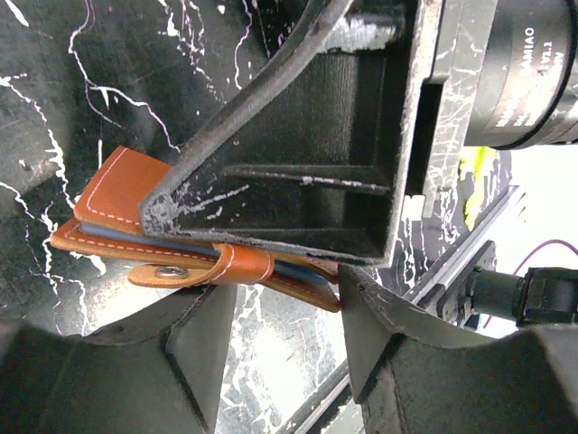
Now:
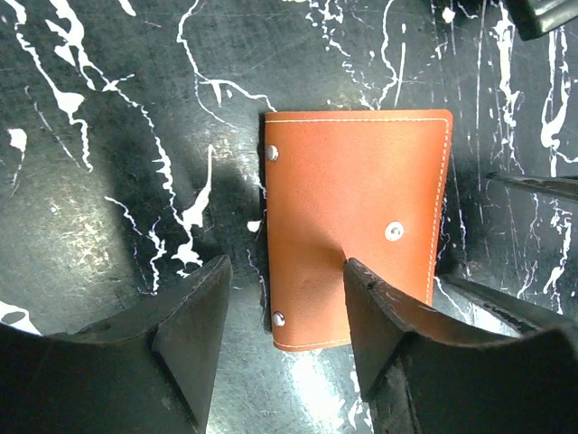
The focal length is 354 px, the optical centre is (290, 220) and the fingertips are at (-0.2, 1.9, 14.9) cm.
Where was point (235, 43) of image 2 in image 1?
[119, 60]
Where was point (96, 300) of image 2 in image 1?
out of view
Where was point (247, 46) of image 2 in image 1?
[130, 63]
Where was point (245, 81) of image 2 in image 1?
[129, 90]
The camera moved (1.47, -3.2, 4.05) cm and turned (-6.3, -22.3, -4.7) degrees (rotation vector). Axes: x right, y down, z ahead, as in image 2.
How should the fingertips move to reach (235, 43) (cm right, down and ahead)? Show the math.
Match in image 1: (119, 60)
Lens distortion: small
Without the rotation = (119, 60) rotated by (6.3, 22.3, 4.7) degrees = (278, 21)
Disparity in x = 278 − 235 = 43 px
Pixels from centre = 278 − 290 = -12 px
Depth = (focal length × move right − pixels from centre × move ahead) / disparity = (354 × 1.47 − (-12) × 4.05) / 43 = (520.38 − (-48.6)) / 43 = 568.98 / 43 = 13.2 cm
Right of the camera = (x − centre x) × depth / focal length = (235 − 290) × 13.2 / 354 = -2.1 cm
Down from the camera = (y − centre y) × depth / focal length = (43 − 220) × 13.2 / 354 = -6.6 cm
Offset = (right, down, depth) − fingertips = (-2.1, -6.6, 13.2) − (-0.2, 1.9, 14.9) = (-1.9, -8.5, -1.7) cm
Between the fingers? no
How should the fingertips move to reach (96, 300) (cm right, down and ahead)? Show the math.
Match in image 1: out of view, so can't triangulate
Estimated depth ≈ 14.0 cm
Right of the camera = (x − centre x) × depth / focal length = (96 − 290) × 14.0 / 354 = -7.7 cm
Down from the camera = (y − centre y) × depth / focal length = (300 − 220) × 14.0 / 354 = 3.2 cm
Offset = (right, down, depth) − fingertips = (-7.7, 3.2, 14.0) − (-0.2, 1.9, 14.9) = (-7.5, 1.3, -0.9) cm
Between the fingers? no
